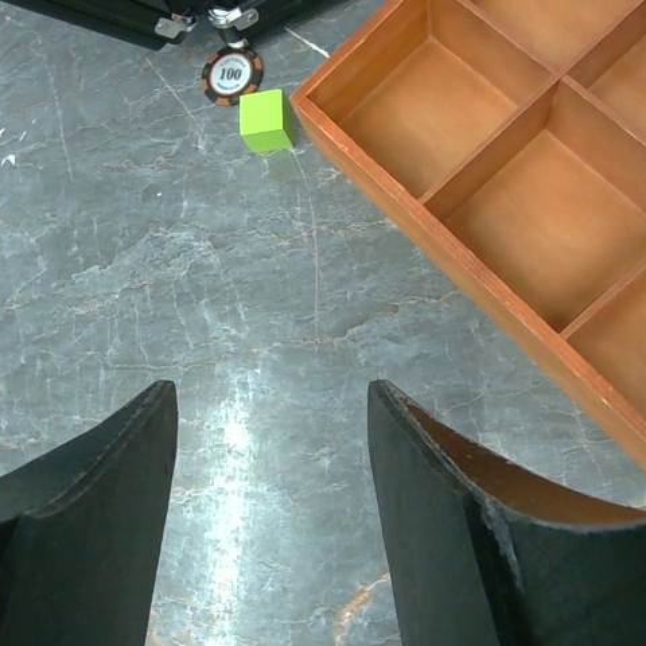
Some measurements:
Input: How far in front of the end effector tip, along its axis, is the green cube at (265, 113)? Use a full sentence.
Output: Ignoring sideways offset, the green cube at (265, 113) is ahead of the fingertips along the approach axis by 21 cm.
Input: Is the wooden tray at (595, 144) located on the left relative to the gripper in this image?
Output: No
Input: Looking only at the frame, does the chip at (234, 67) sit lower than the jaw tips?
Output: No.
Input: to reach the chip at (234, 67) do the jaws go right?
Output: No
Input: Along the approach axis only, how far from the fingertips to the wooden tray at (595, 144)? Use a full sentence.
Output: Along where the gripper points, the separation between its tips and the wooden tray at (595, 144) is 16 cm.
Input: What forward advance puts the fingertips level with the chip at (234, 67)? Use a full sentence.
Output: Along the gripper's pointing direction, the chip at (234, 67) lies ahead of the fingertips by 27 cm.
